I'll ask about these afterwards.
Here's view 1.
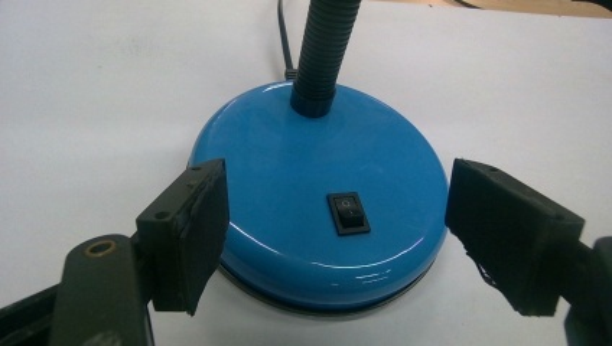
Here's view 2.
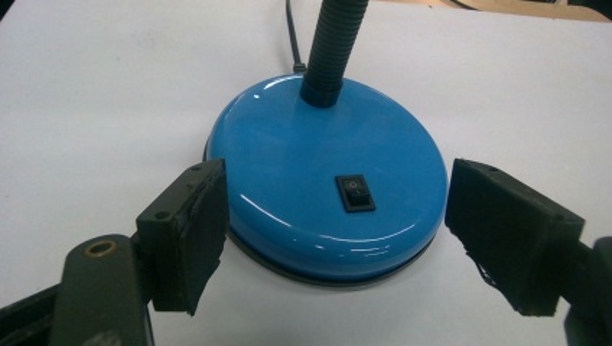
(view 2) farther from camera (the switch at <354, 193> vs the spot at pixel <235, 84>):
spot at pixel <235, 84>
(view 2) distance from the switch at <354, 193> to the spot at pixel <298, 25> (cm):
21.5
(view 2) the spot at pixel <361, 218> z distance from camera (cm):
15.0
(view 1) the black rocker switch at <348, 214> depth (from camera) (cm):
14.2
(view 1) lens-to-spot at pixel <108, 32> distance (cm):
24.3
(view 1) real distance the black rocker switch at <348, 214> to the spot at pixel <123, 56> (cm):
20.4
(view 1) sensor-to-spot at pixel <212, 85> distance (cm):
22.4
